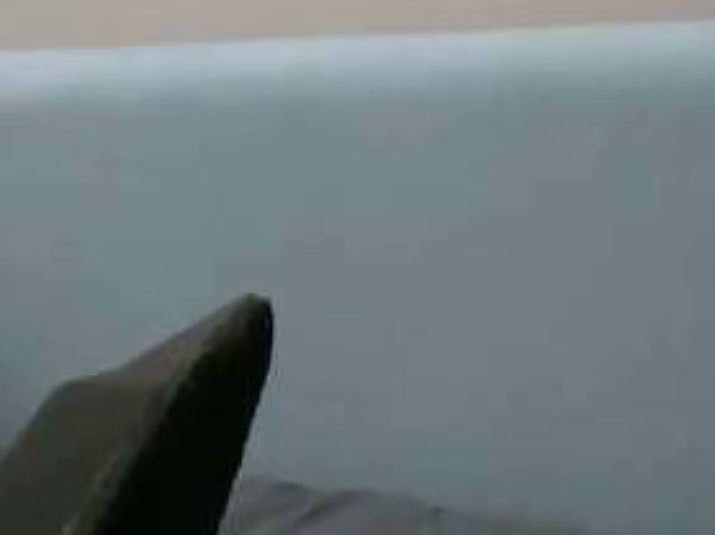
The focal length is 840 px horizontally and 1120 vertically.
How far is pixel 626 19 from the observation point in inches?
34.83

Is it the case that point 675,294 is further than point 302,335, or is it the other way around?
point 302,335

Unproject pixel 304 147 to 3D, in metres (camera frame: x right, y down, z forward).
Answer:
(-0.050, -0.093, 0.916)

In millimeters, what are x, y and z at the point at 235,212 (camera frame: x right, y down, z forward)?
(-127, -44, 963)

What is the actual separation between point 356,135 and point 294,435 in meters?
0.264

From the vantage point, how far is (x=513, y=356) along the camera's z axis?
0.838 metres

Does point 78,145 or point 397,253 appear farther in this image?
point 78,145

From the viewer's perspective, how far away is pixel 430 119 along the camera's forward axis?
85.1 cm

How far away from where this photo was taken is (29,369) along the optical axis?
1.120 metres

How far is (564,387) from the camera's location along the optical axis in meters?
0.816

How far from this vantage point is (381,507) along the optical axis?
0.852 m

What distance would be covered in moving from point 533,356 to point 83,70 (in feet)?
1.898

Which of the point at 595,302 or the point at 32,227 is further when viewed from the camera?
the point at 32,227

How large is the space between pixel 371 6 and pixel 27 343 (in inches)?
20.59

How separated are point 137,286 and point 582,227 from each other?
524mm

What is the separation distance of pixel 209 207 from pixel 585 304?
0.426 meters

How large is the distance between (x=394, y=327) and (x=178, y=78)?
31.9cm

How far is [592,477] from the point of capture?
81.3cm

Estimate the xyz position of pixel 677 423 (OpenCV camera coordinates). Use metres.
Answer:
(0.311, 0.113, 0.769)

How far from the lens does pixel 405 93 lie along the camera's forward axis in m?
0.861

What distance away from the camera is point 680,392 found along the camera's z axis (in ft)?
2.509
